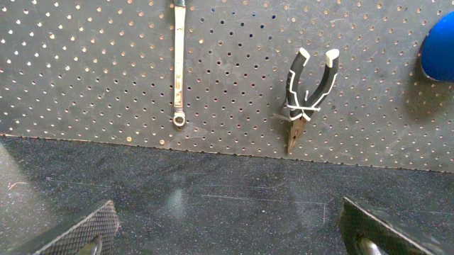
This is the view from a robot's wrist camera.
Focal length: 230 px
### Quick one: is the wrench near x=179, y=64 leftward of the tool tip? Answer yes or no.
Yes

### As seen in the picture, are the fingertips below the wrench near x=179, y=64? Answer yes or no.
Yes

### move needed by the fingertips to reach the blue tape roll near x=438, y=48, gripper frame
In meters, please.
Right by 0.259 m, up by 0.035 m, forward by 0.251 m

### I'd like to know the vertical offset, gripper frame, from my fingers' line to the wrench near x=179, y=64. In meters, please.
Up by 0.012 m

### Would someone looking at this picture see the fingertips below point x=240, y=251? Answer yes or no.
No

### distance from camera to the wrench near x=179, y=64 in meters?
0.315 m

